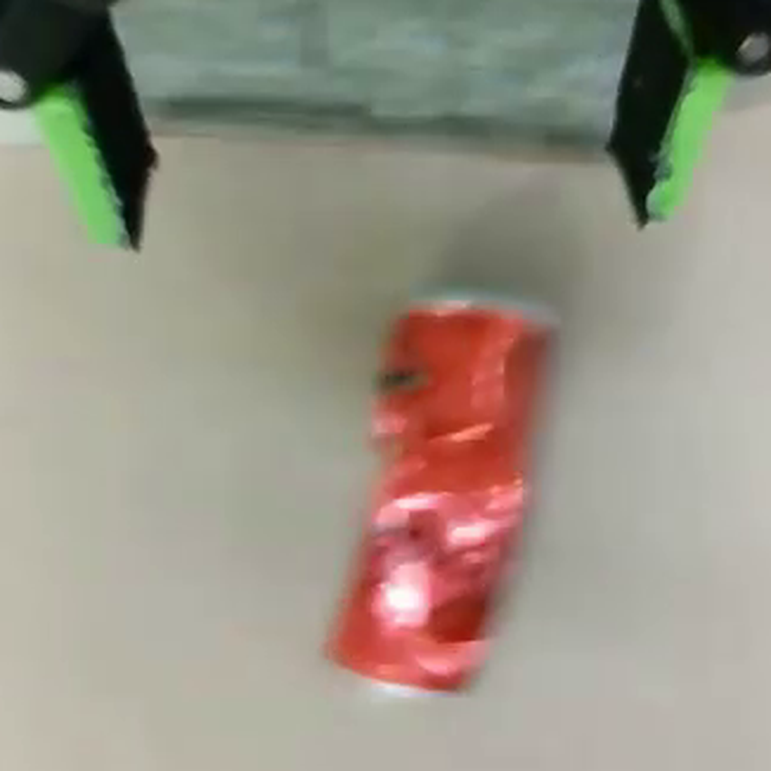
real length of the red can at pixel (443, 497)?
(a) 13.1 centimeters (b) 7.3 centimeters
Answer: a
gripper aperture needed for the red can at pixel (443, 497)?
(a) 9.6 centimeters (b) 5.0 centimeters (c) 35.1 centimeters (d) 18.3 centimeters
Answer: b
